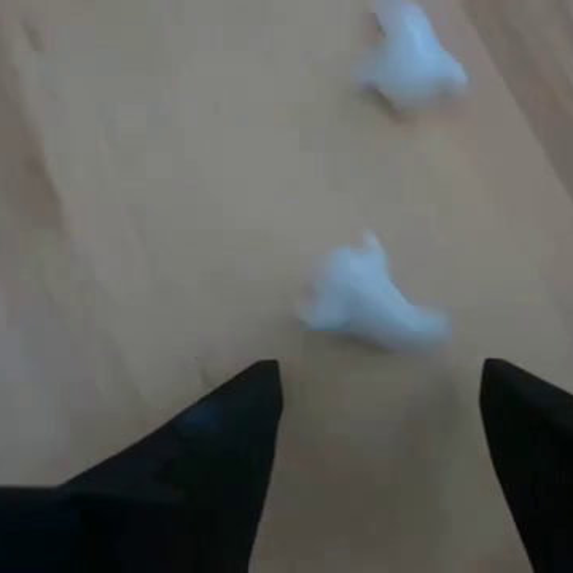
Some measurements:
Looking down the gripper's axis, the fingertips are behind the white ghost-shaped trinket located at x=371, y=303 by 1.2 cm.
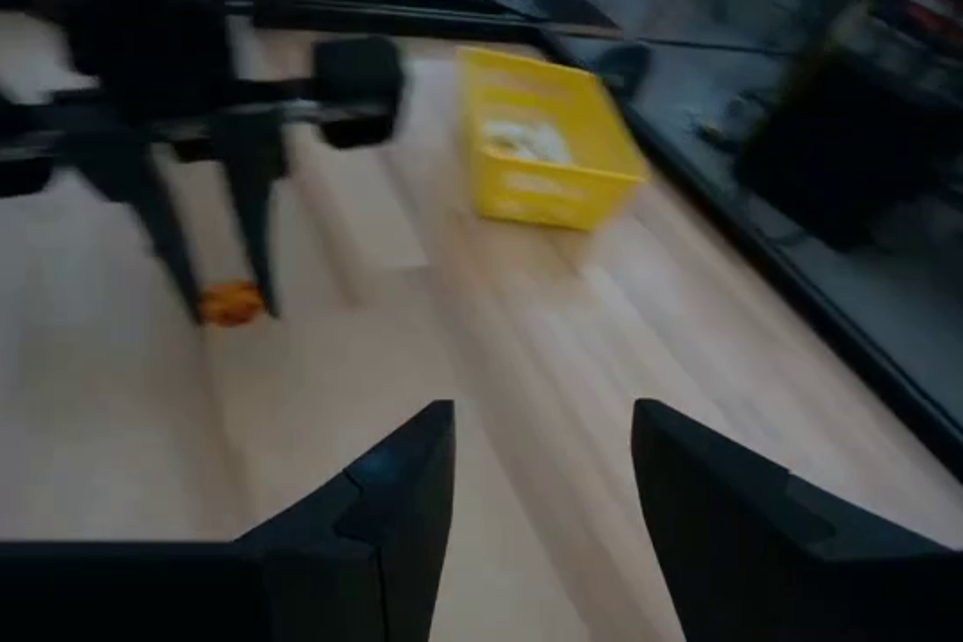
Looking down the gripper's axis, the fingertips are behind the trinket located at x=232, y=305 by 12.1 cm.
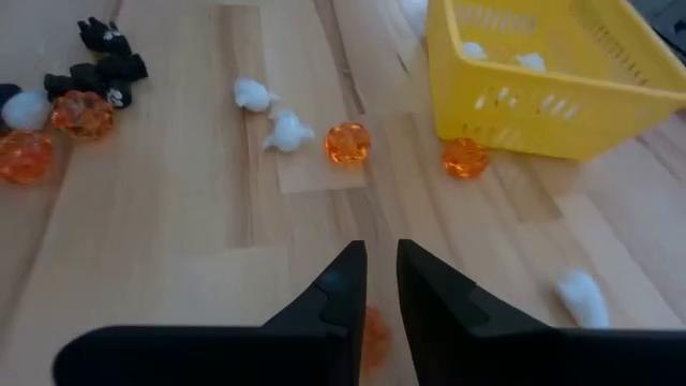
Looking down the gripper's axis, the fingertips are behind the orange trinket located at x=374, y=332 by 0.8 cm.
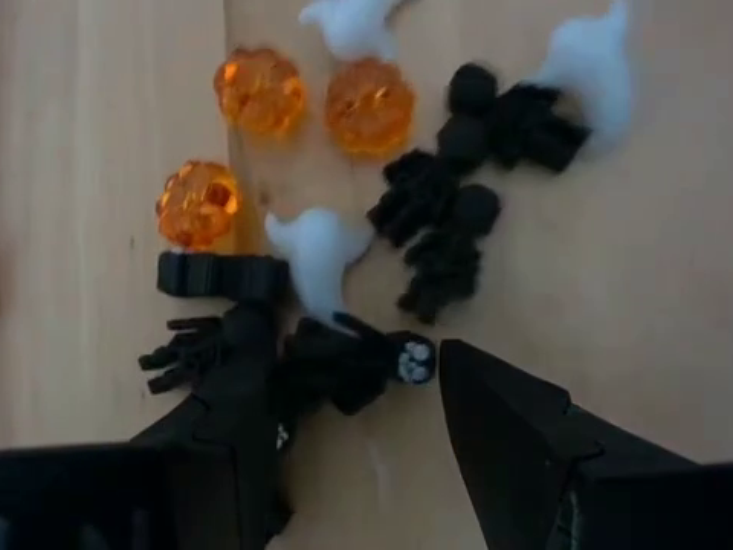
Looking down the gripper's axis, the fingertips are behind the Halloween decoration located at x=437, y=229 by 1.6 cm.
